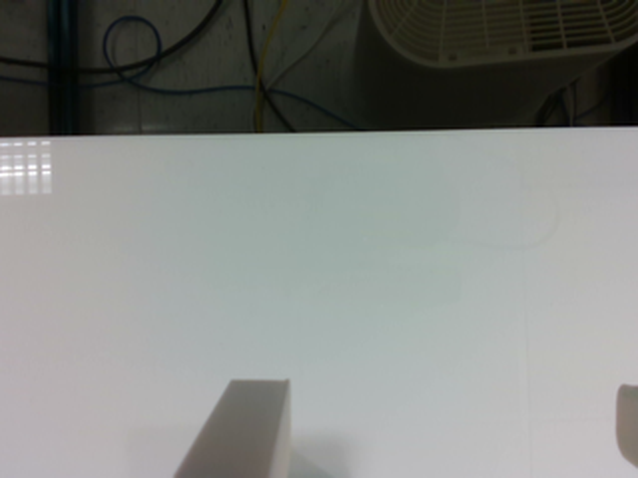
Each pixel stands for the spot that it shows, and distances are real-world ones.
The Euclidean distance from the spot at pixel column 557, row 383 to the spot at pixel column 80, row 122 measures 1275 millimetres.
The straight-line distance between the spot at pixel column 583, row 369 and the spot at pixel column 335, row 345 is 124 millimetres.
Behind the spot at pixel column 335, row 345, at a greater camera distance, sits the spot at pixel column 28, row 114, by 1038 millimetres.
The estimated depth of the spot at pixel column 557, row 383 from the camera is 309 millimetres.
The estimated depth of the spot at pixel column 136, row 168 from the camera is 308 millimetres.
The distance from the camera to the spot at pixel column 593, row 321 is 309 millimetres.
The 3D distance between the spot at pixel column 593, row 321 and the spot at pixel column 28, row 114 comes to 1332 millimetres.
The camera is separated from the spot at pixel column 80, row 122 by 1358 millimetres.
